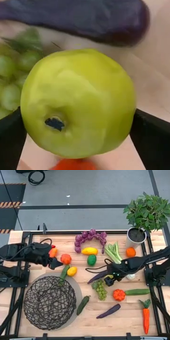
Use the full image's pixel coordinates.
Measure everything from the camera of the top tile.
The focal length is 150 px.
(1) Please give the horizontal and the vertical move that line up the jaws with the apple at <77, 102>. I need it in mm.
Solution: Left 4 mm; up 22 mm
